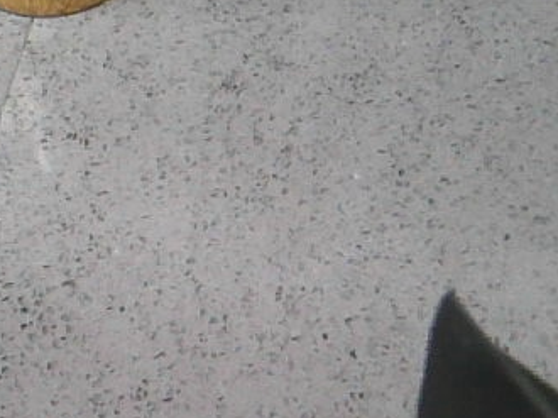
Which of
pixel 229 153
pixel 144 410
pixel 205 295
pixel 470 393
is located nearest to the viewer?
pixel 470 393

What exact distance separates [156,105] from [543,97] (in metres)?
0.147

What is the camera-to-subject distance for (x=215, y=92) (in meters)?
0.319

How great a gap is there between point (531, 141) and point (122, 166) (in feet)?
0.495

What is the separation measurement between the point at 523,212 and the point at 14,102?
0.190 m

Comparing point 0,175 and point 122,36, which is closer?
point 0,175

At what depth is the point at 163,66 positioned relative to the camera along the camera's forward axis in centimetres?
32.2

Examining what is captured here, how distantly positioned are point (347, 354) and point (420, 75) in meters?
0.119

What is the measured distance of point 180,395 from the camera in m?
0.261

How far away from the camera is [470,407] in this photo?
4.03 inches

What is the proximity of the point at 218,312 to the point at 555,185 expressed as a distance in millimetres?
130

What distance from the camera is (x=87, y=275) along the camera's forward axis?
0.277 metres

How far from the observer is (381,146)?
1.029ft

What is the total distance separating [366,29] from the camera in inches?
13.42

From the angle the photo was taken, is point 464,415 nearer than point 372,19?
Yes

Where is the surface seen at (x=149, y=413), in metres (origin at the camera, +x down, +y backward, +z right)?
(0.063, -0.257, -0.040)

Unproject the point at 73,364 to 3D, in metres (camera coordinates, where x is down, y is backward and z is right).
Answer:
(0.049, -0.261, -0.065)

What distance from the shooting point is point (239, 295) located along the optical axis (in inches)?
10.97

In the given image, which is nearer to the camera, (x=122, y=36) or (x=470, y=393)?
(x=470, y=393)

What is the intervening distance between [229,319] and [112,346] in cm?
3.9

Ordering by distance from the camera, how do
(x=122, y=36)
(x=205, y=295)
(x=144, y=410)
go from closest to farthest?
(x=144, y=410) → (x=205, y=295) → (x=122, y=36)

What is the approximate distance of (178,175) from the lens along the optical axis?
299 millimetres

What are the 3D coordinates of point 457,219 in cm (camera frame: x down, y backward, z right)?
(0.3, -30.2, 6.1)
